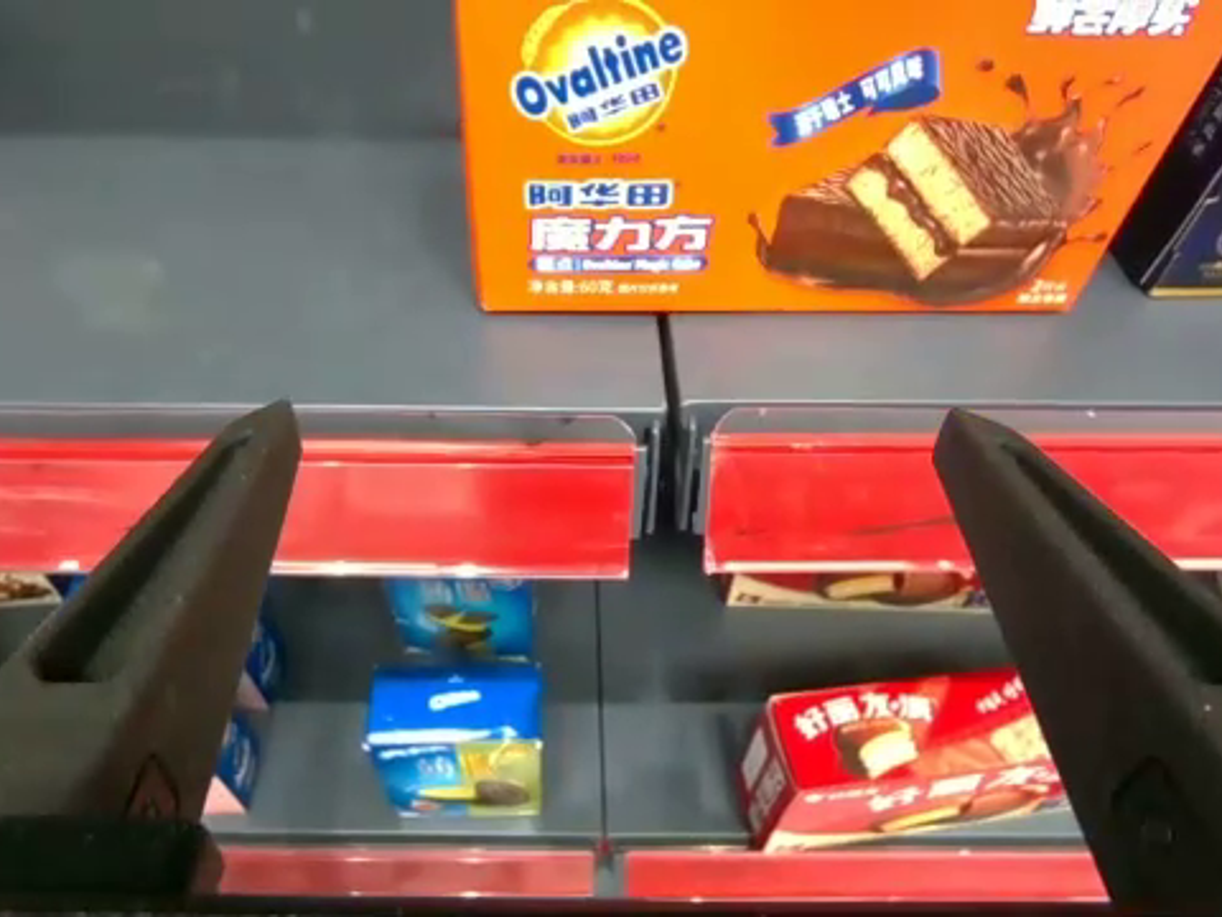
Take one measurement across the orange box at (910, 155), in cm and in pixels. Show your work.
Physical size ≈ 16.9 cm
Opposite edges: (467, 155), (1159, 155)
Size in pixels = 1159 - 467 = 692 px
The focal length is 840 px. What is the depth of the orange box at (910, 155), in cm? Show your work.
Distance from the camera = focal length × physical size / size in pixels = 840 × 16.9 / 692 = 20.5 cm
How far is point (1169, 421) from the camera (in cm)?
21.6
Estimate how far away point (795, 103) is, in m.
0.192
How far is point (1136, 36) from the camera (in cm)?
18.1
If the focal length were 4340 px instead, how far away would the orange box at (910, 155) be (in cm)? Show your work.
Distance from the camera = focal length × physical size / size in pixels = 4340 × 16.9 / 692 = 106.0 cm
